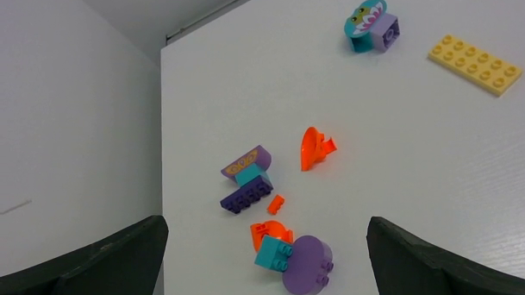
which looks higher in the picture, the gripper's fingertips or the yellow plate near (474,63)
the yellow plate near (474,63)

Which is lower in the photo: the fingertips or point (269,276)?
point (269,276)

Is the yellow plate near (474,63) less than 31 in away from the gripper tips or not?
yes

